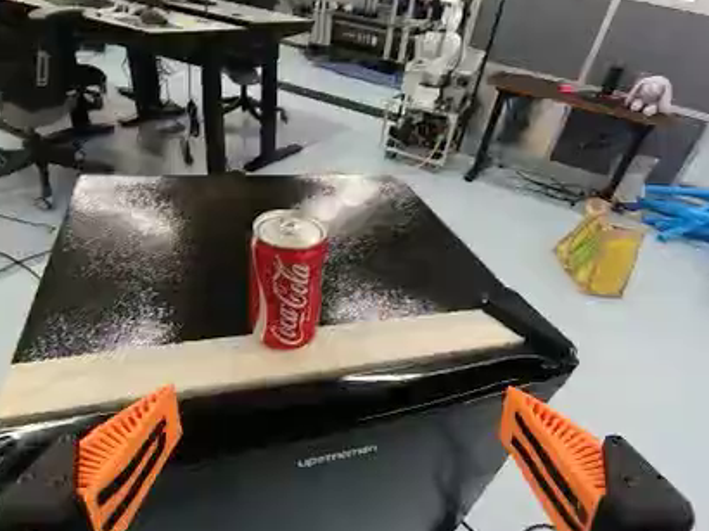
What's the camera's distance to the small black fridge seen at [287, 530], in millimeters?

426

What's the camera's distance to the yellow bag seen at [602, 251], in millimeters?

1913

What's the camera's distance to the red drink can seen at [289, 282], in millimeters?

309

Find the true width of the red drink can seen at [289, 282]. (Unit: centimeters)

5.4

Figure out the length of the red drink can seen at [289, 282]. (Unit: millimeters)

112

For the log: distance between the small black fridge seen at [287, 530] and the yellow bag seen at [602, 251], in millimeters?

2033

